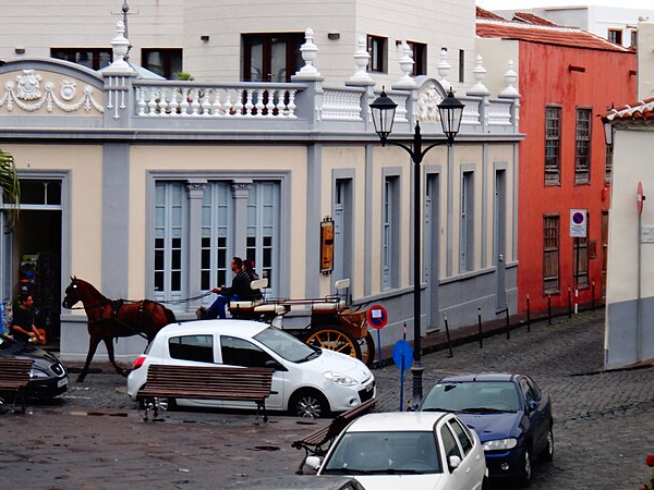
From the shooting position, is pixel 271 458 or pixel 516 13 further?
pixel 516 13

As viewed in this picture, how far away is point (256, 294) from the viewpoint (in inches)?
1097

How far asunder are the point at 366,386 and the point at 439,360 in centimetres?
870

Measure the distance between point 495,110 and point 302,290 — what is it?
42.3 ft

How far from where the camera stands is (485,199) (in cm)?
3995

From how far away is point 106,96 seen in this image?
28.4 meters

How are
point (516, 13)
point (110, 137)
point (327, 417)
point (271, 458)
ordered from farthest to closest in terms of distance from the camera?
point (516, 13), point (110, 137), point (327, 417), point (271, 458)

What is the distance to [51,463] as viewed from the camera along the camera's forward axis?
61.4 feet

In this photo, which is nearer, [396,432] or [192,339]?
[396,432]

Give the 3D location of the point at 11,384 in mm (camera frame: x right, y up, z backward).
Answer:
(-4753, -2110, -22611)

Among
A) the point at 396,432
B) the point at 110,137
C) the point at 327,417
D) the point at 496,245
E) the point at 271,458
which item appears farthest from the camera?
the point at 496,245

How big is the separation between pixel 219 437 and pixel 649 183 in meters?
11.4

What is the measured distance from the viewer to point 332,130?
3019 cm

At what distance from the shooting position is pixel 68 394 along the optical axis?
83.0 feet

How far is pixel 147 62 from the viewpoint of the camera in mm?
38928

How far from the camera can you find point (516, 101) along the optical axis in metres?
41.9

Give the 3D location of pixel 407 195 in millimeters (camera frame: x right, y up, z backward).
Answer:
(1830, 1133, -34441)

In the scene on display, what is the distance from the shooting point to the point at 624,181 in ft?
94.2

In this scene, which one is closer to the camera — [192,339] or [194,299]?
[192,339]

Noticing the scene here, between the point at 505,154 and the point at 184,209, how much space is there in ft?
48.0

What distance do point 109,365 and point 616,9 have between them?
44205 millimetres

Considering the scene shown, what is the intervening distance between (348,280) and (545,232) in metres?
16.7

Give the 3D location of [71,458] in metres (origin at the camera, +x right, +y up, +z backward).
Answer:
(-3.25, -2.72, -19.09)
